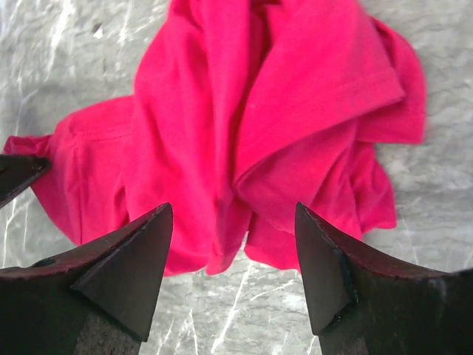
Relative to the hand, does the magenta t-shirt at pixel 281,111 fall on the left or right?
right

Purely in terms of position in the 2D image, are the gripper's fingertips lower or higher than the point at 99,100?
lower

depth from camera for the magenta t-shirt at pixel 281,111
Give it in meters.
0.154 metres

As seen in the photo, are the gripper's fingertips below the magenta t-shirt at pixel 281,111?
yes

